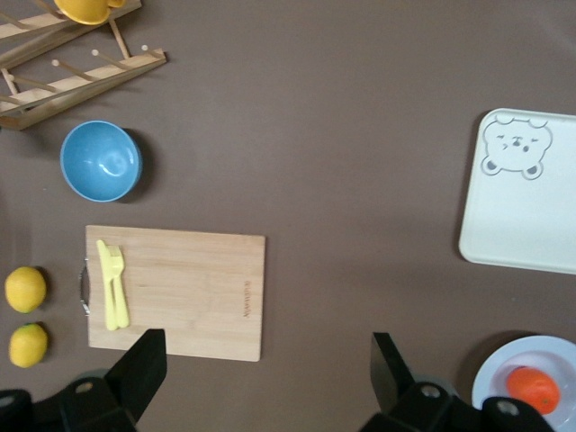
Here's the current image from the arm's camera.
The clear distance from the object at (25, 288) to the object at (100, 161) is 17.9 centimeters.
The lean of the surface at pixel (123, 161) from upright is 80°.
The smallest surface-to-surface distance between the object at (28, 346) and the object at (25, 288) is 3.4 centimeters.
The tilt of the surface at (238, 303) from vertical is 90°.
